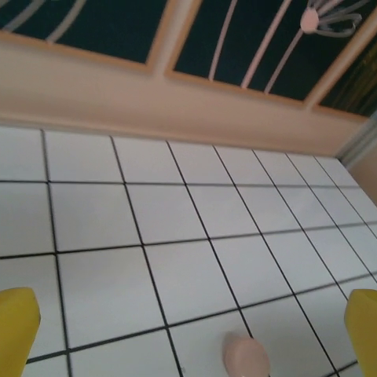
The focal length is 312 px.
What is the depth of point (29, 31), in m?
0.371
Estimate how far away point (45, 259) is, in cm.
32.1
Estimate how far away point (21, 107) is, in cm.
43.8
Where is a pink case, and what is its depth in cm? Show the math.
Position in the image: (246, 355)
Endpoints: (222, 354), (267, 354)
Apparent span = 267 - 222 = 45 px
True span ≈ 4.9 cm
Depth = focal length × true span / apparent span = 312 × 4.9 / 45 = 34.0 cm
